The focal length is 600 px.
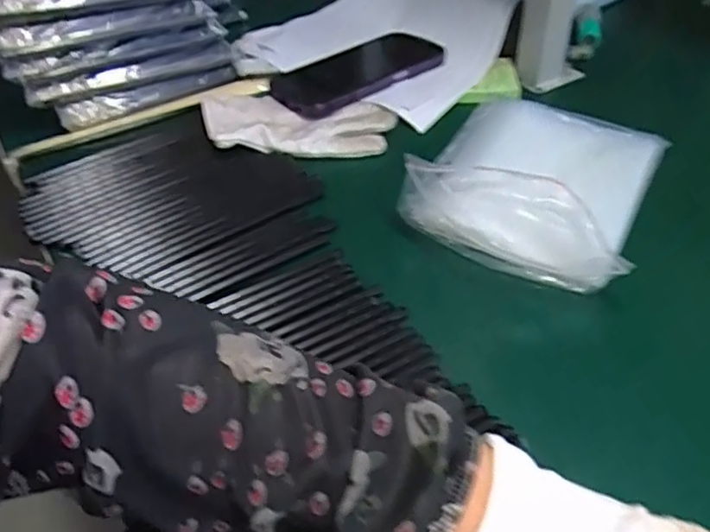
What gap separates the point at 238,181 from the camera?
47.2cm

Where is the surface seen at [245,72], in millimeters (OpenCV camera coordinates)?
(-109, -194, 603)

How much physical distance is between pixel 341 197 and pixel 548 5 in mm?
265

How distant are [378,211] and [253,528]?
0.264 meters

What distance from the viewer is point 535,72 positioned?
0.567 metres

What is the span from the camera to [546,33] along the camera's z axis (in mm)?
544

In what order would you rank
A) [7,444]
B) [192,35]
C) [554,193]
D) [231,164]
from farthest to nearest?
[192,35] > [231,164] > [554,193] > [7,444]

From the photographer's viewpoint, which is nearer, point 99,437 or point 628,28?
point 99,437

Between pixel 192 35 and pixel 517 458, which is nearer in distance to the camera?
pixel 517 458

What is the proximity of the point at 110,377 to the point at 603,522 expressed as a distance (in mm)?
189

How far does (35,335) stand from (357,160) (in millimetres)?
339

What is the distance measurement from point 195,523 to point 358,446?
0.225ft

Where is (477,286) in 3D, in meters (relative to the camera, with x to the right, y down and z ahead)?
(0.080, 0.013, 0.396)

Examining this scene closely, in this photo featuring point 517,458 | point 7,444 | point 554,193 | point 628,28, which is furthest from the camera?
point 628,28

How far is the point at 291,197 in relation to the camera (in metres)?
0.453

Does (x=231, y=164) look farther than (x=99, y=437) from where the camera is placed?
Yes

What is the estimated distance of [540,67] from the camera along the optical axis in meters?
0.563

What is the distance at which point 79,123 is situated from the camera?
0.542 m

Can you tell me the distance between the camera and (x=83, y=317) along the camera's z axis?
193 mm

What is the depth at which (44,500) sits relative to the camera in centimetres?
54.2

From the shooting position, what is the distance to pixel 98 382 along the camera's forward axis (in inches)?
7.48

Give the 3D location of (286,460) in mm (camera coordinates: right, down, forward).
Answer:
(-23, 65, 203)

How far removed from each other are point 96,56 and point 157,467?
453 mm
